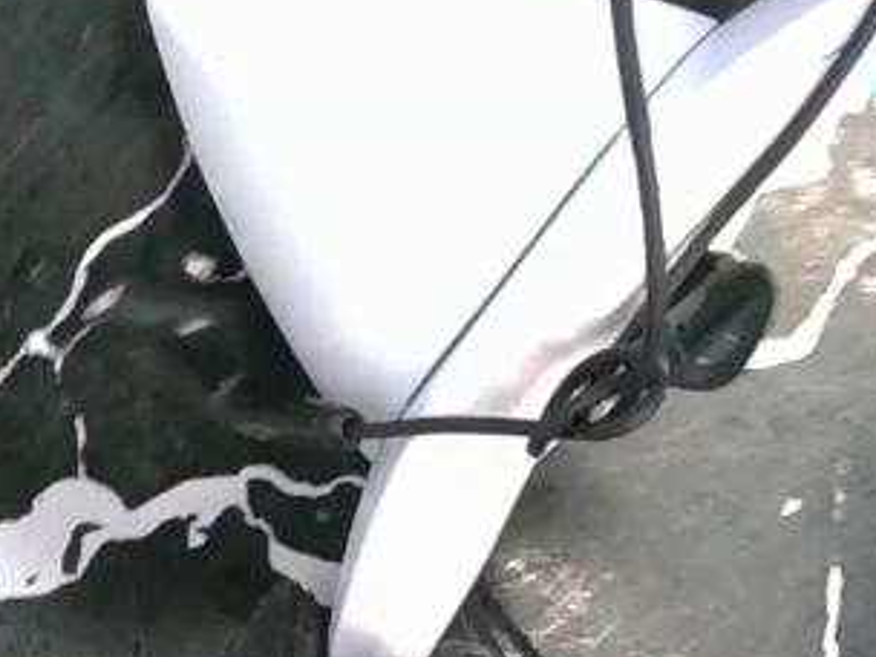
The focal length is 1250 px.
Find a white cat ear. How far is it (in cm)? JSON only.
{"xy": [396, 90], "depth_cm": 10.3}
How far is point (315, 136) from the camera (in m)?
0.105
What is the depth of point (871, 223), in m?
0.136
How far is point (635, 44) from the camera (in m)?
0.101
